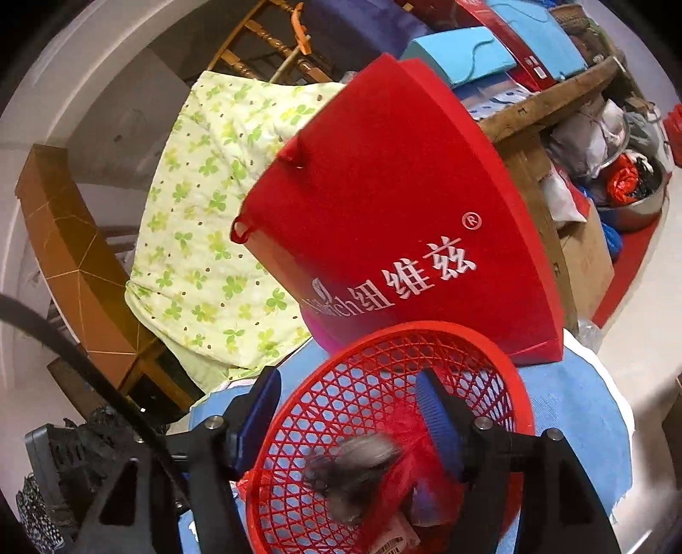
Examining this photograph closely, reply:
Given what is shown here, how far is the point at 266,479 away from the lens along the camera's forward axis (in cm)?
20.2

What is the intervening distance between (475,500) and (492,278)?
187mm

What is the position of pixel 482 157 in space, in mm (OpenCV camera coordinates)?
(97, -101, 145)

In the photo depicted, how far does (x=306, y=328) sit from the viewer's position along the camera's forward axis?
3.240 feet

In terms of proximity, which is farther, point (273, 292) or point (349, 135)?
point (273, 292)

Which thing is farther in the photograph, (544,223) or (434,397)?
(544,223)

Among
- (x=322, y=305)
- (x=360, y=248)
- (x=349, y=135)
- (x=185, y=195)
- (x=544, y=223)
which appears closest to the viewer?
(x=349, y=135)

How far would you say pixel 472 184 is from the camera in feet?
0.51

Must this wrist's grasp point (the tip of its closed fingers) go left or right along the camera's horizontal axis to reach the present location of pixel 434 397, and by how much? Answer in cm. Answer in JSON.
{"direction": "right", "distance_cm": 3.5}

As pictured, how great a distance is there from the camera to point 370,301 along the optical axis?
264mm

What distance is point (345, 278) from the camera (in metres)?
0.25

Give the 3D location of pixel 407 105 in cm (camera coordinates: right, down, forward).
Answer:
(4.1, -12.9, 13.3)

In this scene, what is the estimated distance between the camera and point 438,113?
13.1 centimetres

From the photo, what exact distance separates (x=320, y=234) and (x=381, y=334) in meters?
0.11

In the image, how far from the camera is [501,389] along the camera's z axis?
0.14 meters

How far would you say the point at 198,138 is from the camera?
38.16 inches

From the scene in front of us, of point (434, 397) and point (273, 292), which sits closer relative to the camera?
point (434, 397)

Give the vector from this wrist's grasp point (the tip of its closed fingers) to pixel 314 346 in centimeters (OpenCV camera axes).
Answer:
(-9.6, 10.9, 66.7)

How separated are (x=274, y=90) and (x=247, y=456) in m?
1.05

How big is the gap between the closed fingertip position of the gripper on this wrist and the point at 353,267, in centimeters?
12.7

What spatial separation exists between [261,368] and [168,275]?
2.372 ft

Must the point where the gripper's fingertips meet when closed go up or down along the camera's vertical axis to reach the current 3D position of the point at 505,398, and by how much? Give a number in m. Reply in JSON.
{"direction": "down", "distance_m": 0.027}

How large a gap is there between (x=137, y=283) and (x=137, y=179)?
8.544 ft

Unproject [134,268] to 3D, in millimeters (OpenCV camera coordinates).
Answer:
(-1178, -176, 1101)

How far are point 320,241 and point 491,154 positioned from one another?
167 millimetres

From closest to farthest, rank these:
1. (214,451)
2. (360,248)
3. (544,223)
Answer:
(214,451), (360,248), (544,223)

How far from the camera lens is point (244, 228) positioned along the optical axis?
267 millimetres
